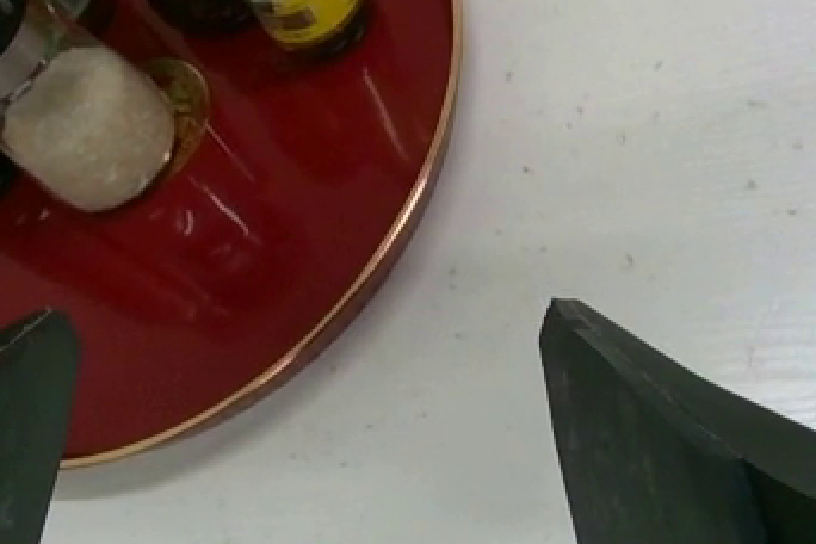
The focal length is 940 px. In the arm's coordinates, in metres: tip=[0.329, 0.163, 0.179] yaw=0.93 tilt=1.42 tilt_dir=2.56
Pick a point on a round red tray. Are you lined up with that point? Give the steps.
Round red tray: at (204, 289)
Spot straight below the gripper: (544, 522)
Error right in the picture ≈ -0.116 m
Error up in the picture ≈ 0.093 m
Picture right, in the arm's axes = (cos(yaw), sin(yaw)) = (cos(0.93), sin(0.93)) = (0.598, 0.802)
Picture up, in the arm's axes = (-sin(yaw), cos(yaw)) = (-0.802, 0.598)
Move = error right × picture right + error up × picture up = -0.116 × (0.598, 0.802) + 0.093 × (-0.802, 0.598) = (-0.144, -0.037) m
New position = tip + move = (0.329, 0.163) + (-0.144, -0.037) = (0.185, 0.126) m
Distance to move = √((-0.144)² + (-0.037)²) = 0.149 m
Lined up (within 0.02 m)? 0.149 ≥ 0.02, so no
